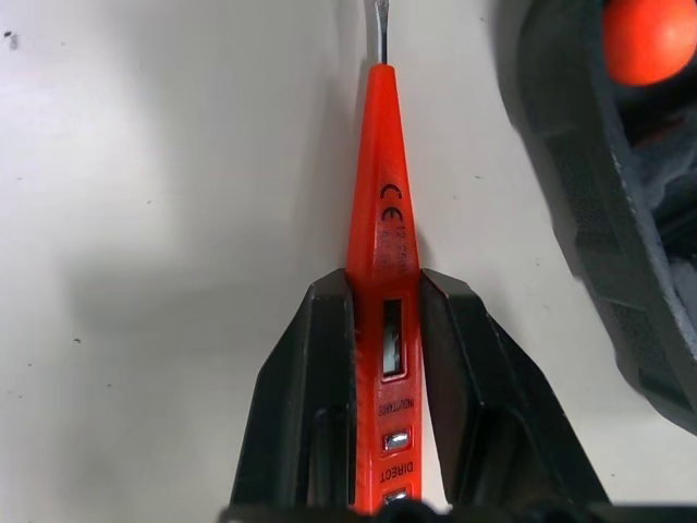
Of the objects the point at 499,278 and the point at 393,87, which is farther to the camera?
the point at 499,278

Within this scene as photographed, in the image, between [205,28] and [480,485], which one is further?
[205,28]

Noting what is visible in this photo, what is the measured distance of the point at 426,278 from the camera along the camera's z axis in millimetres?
93

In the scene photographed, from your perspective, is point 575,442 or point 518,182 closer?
point 575,442

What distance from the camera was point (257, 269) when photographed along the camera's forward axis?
10.8 centimetres

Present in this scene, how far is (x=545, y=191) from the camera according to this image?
120 mm

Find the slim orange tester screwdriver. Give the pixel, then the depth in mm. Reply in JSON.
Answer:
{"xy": [383, 233], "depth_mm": 92}

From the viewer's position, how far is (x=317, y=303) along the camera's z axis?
0.256 ft

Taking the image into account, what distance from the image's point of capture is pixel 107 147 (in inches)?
3.72

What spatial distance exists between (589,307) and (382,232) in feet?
0.28

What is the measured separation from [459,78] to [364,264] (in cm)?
5.4

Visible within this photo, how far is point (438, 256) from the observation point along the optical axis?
0.381ft

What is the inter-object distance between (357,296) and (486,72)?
2.60 inches

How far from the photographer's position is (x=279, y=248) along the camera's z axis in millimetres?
107

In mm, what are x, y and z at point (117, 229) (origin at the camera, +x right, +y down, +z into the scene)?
(-54, -8, 100)

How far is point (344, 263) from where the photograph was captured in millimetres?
108

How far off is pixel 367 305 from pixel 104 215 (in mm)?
64

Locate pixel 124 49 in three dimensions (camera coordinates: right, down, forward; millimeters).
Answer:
(-48, -46, 91)
